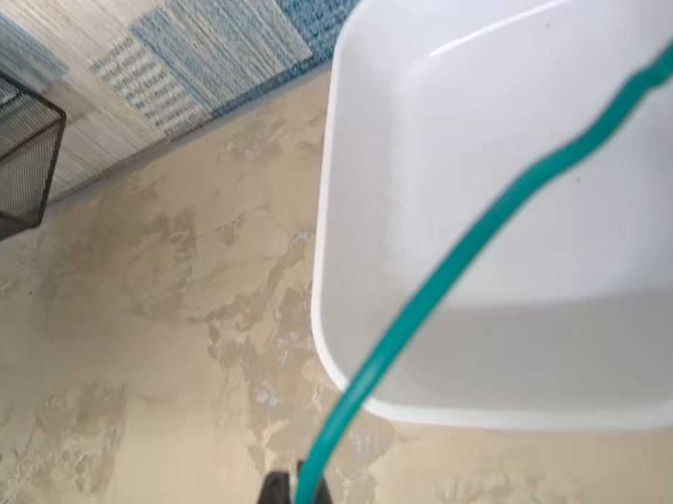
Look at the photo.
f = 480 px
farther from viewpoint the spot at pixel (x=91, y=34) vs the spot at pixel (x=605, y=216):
spot at pixel (x=91, y=34)
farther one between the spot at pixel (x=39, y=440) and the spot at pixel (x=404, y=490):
spot at pixel (x=39, y=440)
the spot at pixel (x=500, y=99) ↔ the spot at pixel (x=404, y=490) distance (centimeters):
21.0
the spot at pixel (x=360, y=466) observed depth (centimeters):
25.8
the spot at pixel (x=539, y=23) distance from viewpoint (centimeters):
29.1
